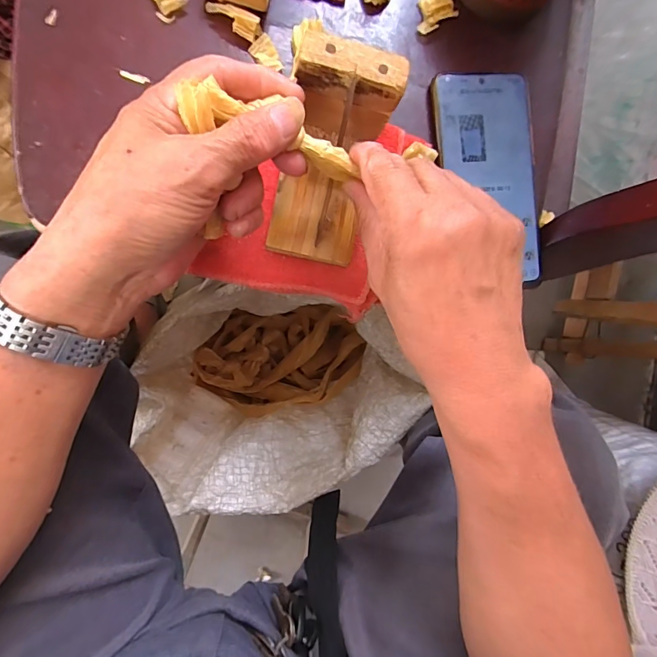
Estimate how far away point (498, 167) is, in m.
0.306
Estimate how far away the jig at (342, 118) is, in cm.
24.7
